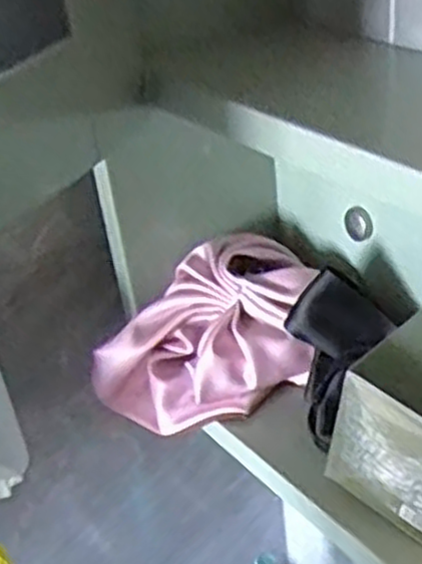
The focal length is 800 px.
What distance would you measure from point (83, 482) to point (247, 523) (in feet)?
0.612

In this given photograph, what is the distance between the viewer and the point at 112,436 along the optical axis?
0.562 m

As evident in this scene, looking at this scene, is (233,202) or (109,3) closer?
(109,3)

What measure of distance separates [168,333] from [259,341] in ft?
0.189

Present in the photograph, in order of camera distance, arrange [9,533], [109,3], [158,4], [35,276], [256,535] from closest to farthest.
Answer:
[109,3] → [158,4] → [35,276] → [9,533] → [256,535]

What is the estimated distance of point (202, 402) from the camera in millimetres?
449

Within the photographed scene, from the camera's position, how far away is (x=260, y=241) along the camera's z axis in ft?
1.585

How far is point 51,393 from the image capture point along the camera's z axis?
1.727ft

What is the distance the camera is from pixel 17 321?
0.497 meters

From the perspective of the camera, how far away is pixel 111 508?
0.588 m

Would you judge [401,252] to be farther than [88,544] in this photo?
No

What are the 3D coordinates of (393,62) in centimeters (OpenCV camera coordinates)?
(9.2, -10.8, 41.6)

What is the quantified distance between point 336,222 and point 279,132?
0.398ft

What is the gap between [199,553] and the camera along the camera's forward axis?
668mm

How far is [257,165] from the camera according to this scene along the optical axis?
1.958 ft

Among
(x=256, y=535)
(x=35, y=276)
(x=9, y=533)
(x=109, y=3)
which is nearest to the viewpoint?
(x=109, y=3)

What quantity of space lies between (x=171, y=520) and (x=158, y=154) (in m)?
0.300

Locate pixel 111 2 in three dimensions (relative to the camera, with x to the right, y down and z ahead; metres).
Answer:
(-0.043, -0.123, 0.386)

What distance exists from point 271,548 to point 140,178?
0.388 meters

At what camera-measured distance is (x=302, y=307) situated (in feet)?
1.422

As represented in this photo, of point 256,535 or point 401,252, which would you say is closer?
point 401,252

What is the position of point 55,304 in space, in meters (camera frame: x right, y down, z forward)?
(-0.095, 0.016, 0.504)
